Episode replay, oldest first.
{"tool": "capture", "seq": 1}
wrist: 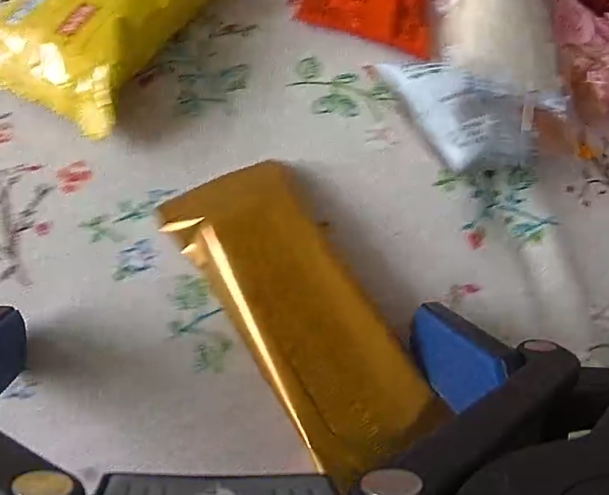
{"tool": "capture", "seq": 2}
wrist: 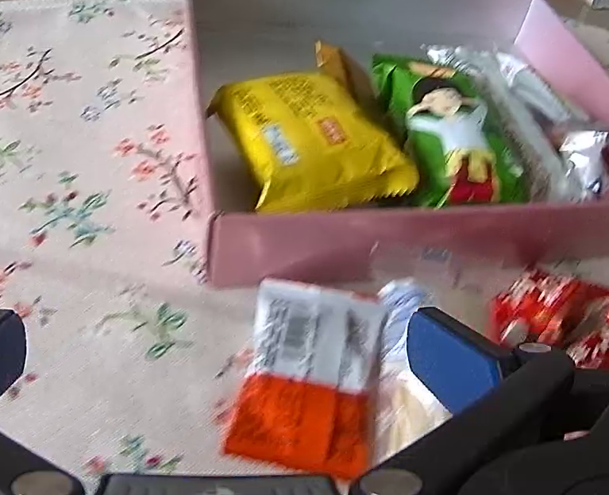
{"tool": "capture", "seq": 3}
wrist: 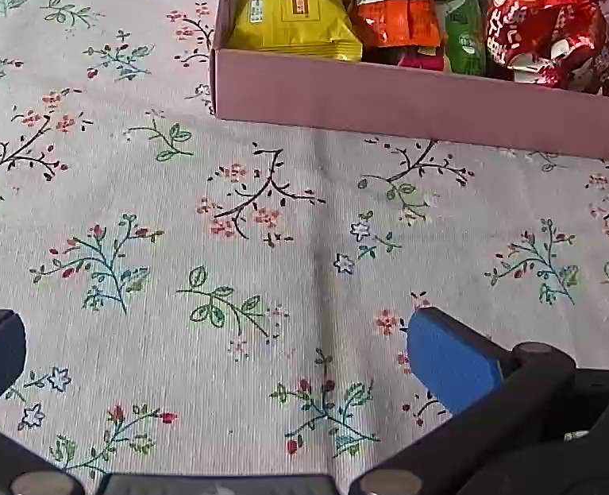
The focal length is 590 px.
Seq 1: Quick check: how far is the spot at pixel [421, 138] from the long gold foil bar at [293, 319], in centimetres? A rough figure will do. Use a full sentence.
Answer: The real-world distance between the spot at pixel [421, 138] and the long gold foil bar at [293, 319] is approximately 8 centimetres.
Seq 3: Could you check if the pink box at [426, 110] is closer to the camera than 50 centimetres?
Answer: yes
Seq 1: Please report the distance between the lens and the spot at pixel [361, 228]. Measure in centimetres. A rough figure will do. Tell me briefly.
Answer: The spot at pixel [361, 228] sits 17 centimetres from the camera.
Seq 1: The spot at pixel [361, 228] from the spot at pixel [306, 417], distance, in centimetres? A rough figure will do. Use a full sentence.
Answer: The real-world distance between the spot at pixel [361, 228] and the spot at pixel [306, 417] is approximately 6 centimetres.
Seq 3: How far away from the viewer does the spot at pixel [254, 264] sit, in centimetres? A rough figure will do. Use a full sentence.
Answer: The range from the camera to the spot at pixel [254, 264] is 25 centimetres.
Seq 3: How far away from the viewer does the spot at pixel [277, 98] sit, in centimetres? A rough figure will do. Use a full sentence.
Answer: The range from the camera to the spot at pixel [277, 98] is 27 centimetres.
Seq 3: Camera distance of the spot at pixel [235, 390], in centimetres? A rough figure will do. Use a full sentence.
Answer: The distance between the lens and the spot at pixel [235, 390] is 22 centimetres.
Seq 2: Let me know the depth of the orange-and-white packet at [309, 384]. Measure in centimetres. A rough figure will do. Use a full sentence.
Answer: The distance between the lens and the orange-and-white packet at [309, 384] is 21 centimetres.
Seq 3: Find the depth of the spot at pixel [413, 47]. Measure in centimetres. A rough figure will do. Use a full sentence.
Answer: Seen from the camera, the spot at pixel [413, 47] lies at a depth of 28 centimetres.
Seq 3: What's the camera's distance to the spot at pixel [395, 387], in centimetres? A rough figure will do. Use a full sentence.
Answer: The distance from the camera to the spot at pixel [395, 387] is 23 centimetres.
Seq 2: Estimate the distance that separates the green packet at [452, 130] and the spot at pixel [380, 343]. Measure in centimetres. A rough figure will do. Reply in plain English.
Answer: Straight-line distance, the green packet at [452, 130] to the spot at pixel [380, 343]: 10 centimetres.
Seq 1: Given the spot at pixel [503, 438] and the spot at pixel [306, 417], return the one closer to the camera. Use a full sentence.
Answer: Between the spot at pixel [503, 438] and the spot at pixel [306, 417], the one more in the foreground is the spot at pixel [503, 438].
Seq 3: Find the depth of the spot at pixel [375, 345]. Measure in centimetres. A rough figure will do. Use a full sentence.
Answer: The spot at pixel [375, 345] is at a depth of 24 centimetres.
